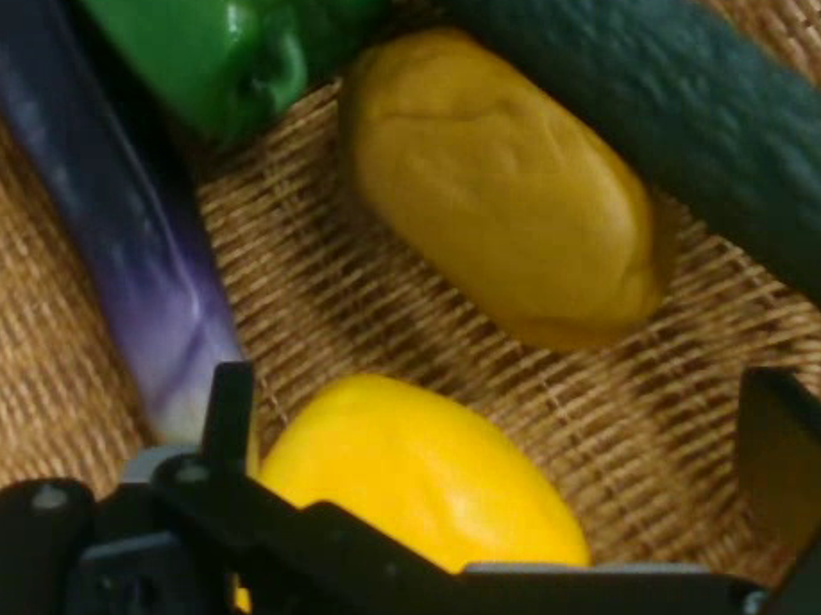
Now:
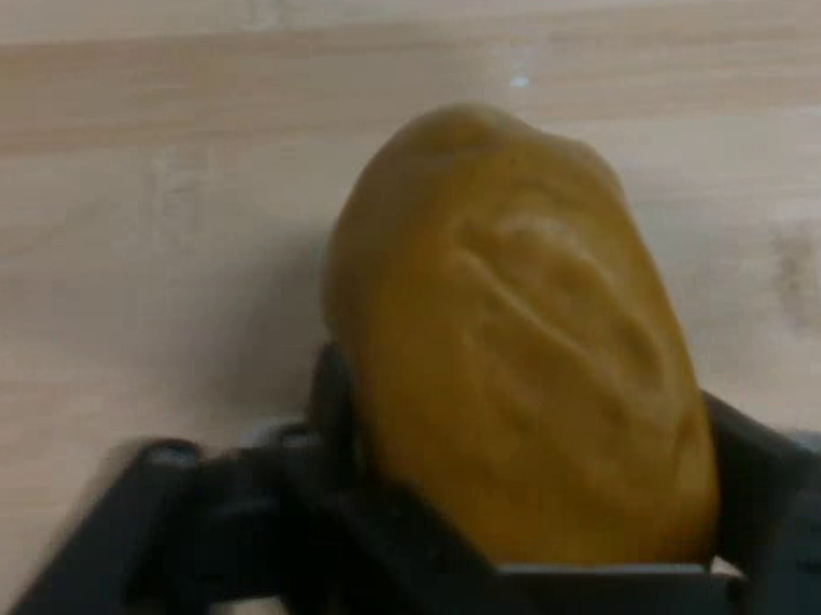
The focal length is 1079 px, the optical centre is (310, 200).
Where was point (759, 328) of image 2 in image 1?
out of view
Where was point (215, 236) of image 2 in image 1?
out of view
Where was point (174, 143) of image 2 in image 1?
out of view
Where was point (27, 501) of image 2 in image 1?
out of view
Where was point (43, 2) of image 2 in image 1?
out of view
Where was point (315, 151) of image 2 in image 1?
out of view
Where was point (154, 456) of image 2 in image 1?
on the gripper
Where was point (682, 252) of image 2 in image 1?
out of view
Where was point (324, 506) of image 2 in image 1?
on the gripper
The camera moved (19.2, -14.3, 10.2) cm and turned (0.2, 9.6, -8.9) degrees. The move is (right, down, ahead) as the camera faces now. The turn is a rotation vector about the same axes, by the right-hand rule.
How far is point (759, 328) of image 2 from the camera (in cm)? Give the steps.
Match in image 1: out of view, so can't triangulate
Estimated depth ~ 22.7 cm
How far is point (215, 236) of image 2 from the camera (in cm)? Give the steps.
Match in image 1: out of view, so can't triangulate
Estimated depth ~ 22.9 cm
